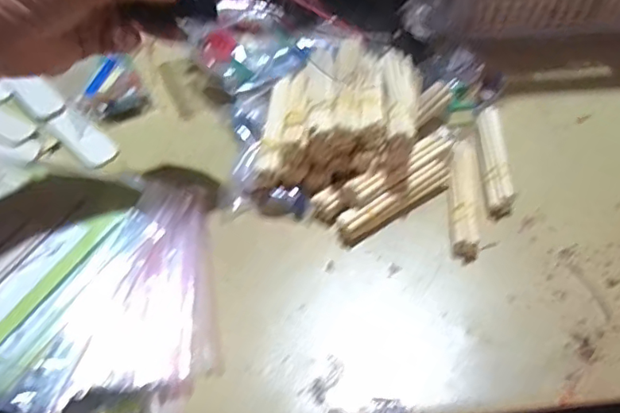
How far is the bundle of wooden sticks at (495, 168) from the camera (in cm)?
44.4
